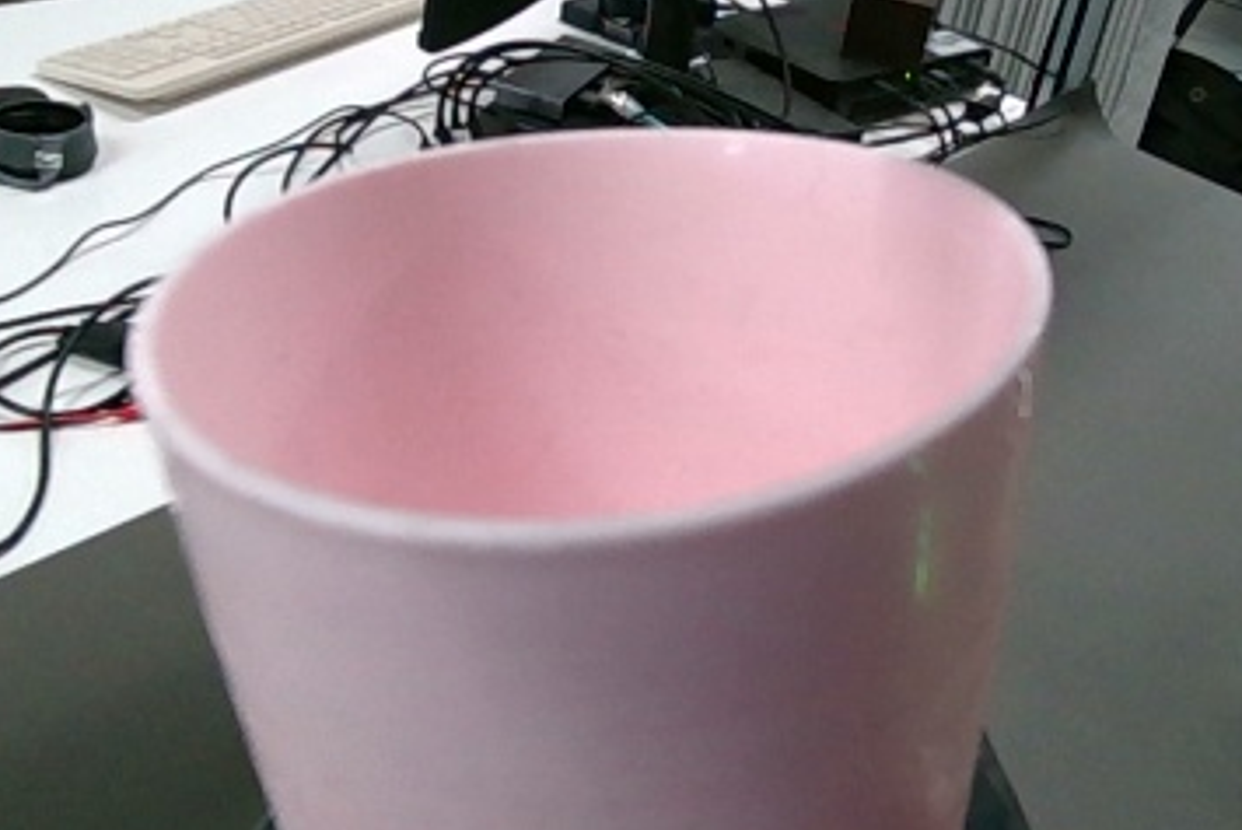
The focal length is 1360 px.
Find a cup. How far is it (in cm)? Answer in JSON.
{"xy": [593, 450], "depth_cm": 14.2}
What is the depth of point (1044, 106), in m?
1.38
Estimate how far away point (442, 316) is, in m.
0.13
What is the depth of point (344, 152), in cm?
108.7
